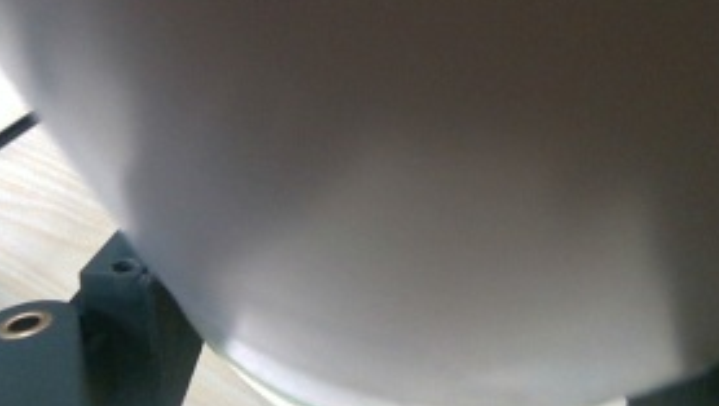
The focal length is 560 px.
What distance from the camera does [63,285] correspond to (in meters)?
0.354

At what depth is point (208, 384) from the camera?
0.997 ft

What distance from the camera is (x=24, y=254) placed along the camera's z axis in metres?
0.367

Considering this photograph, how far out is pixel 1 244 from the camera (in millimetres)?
370

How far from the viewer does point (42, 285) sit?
1.156 feet

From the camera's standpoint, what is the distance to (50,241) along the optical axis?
0.376m
